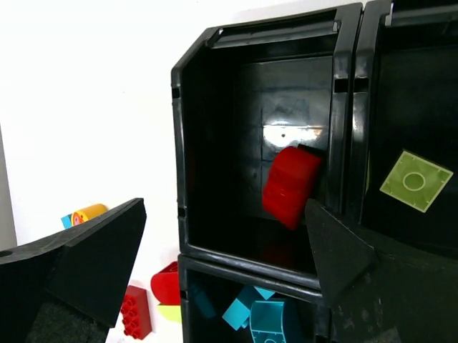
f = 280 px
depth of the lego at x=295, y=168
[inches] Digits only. 9
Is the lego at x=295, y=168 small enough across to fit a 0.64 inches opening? No
